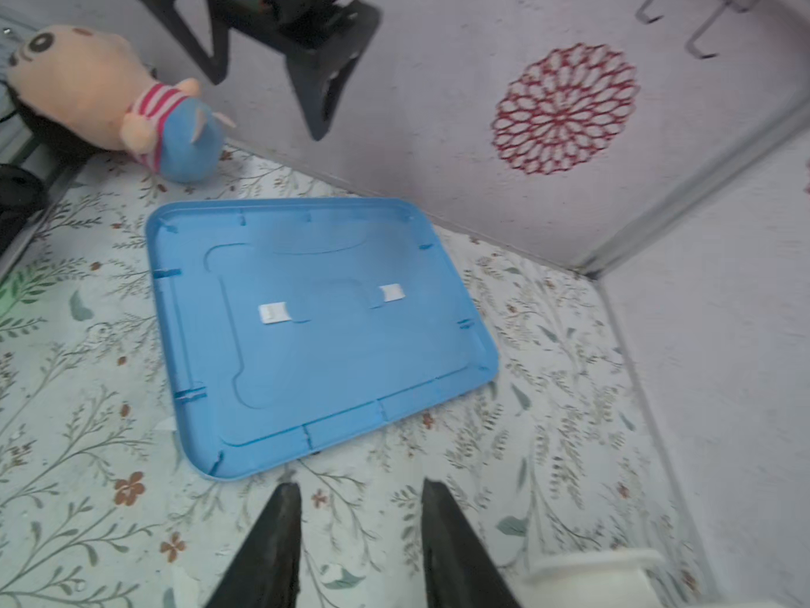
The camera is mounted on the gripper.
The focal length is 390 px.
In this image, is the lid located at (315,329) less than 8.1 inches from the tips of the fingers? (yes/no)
No
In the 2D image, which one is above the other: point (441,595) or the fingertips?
The fingertips
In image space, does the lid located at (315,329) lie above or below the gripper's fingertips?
Above
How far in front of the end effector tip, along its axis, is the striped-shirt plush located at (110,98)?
0.300 metres
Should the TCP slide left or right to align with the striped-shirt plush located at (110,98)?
Left
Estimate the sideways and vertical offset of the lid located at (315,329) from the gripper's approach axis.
0.041 metres left, 0.120 metres down
